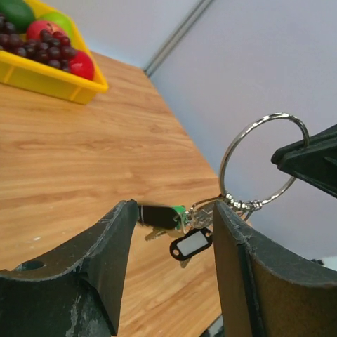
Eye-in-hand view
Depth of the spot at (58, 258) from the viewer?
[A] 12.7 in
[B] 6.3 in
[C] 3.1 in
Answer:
C
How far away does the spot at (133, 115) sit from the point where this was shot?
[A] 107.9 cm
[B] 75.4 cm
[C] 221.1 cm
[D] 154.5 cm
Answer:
B
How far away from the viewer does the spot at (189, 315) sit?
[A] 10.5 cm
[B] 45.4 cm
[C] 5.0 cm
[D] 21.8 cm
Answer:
B
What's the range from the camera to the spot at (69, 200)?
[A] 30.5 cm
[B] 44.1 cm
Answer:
B
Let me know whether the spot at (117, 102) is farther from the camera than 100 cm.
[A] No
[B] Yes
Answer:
A
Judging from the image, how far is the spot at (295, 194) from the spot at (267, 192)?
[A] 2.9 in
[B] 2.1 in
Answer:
A
